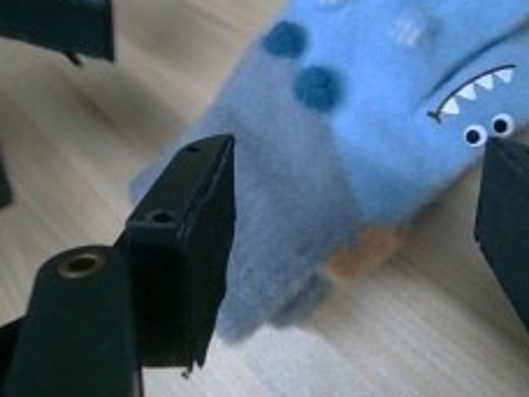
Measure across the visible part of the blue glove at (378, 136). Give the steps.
Physical size ≈ 6.8 cm
Edge pixels: (273, 24), (435, 197)
Apparent size = √((435 − 273)² + (197 − 24)²) = 237 px
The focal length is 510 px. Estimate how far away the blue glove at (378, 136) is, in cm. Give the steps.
Distance from the camera = focal length × physical size / apparent size = 510 × 6.8 / 237 = 14.6 cm
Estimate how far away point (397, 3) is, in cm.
14.4
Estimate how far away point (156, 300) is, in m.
0.069
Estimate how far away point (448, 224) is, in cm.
13.5
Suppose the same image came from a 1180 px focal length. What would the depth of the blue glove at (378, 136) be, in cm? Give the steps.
Distance from the camera = focal length × physical size / apparent size = 1180 × 6.8 / 237 = 33.9 cm
